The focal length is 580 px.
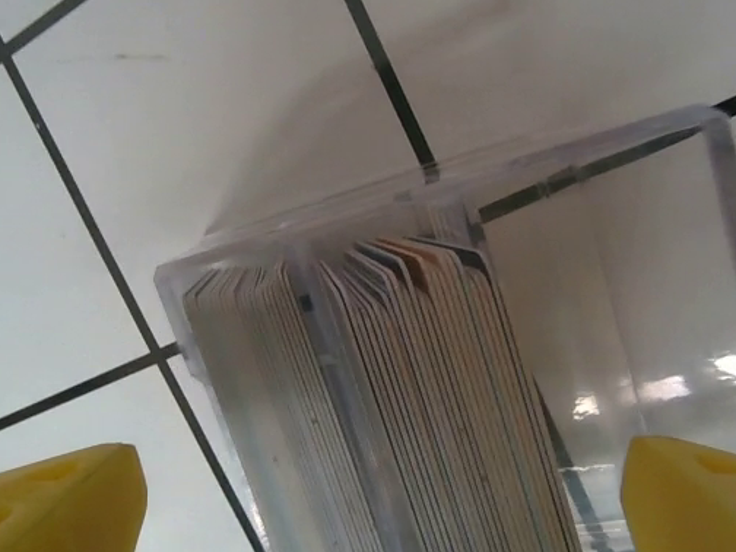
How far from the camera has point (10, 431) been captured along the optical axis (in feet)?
0.660

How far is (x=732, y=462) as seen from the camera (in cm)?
8.0

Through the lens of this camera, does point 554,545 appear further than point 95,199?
No

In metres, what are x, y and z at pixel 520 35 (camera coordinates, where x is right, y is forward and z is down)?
(0.035, 0.130, -0.055)

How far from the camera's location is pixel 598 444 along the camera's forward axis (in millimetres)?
149

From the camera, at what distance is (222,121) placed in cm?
15.3

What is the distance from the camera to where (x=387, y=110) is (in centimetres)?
14.2

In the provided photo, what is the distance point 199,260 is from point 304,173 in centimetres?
3.9

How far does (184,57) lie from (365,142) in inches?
2.15

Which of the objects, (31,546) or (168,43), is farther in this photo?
(168,43)

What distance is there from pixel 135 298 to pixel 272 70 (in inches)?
3.16

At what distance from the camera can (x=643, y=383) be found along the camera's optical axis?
0.142 metres

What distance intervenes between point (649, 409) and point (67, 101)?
0.586 ft

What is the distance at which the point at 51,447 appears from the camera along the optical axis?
198 mm

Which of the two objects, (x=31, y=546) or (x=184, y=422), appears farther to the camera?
(x=184, y=422)

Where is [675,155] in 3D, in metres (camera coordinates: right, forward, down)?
(0.069, 0.128, -0.027)

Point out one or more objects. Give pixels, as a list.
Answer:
- clear box [662,281]
- credit cards [414,397]

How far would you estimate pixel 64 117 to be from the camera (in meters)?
0.166
